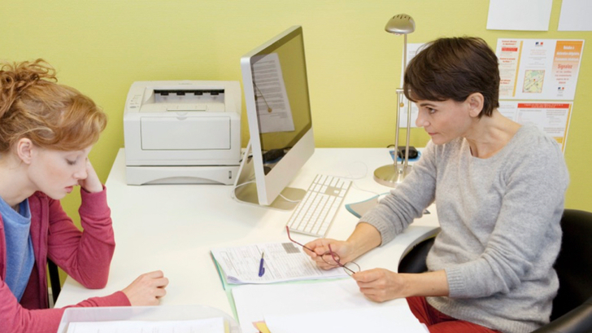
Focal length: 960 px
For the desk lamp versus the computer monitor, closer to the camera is the computer monitor.
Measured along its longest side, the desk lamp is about 0.48 m.
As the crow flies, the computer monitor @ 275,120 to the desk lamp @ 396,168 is 0.54 m.
